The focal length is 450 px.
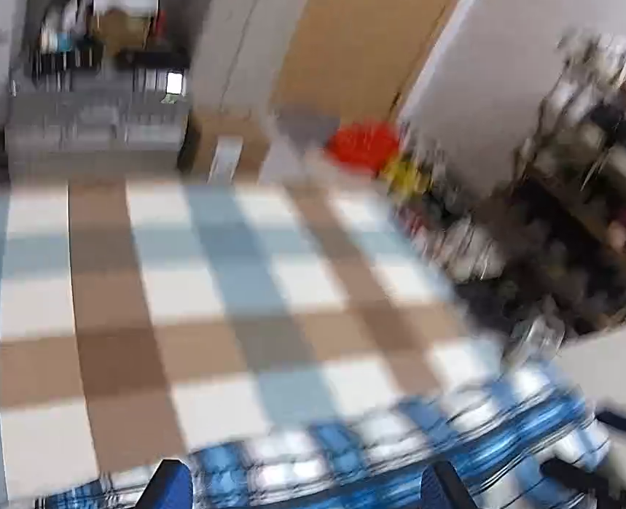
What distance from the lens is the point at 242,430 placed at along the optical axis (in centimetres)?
29.9

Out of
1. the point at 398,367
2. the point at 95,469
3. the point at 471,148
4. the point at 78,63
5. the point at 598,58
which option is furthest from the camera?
the point at 471,148

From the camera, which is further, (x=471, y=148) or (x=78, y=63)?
(x=471, y=148)

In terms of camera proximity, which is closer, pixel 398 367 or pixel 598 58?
pixel 398 367

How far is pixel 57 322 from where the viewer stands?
30.2 cm

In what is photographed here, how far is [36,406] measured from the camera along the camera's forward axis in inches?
9.81

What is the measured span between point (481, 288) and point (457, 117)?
93.9 cm

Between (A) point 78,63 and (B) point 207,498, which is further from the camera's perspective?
(A) point 78,63

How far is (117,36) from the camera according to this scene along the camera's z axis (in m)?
0.991

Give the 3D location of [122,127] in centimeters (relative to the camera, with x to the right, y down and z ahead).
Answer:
(-43.5, -31.4, 96.8)

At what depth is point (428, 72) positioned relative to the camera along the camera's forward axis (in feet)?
6.526

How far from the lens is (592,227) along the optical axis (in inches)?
47.28

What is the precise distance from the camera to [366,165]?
5.442ft

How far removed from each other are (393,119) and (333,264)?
1833mm

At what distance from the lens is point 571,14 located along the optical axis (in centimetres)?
137.9

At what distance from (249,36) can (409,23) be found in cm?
97.5

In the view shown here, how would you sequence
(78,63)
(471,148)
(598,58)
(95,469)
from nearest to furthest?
(95,469), (78,63), (598,58), (471,148)

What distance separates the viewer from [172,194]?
1.527 feet

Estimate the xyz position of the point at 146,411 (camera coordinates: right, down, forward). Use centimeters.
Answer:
(-11.5, 10.4, 28.2)

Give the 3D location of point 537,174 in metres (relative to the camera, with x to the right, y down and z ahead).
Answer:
(0.733, -0.296, 1.360)

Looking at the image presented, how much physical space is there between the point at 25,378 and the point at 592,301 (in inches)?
55.90

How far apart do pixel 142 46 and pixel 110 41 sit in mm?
91

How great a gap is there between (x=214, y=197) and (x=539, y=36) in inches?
65.55
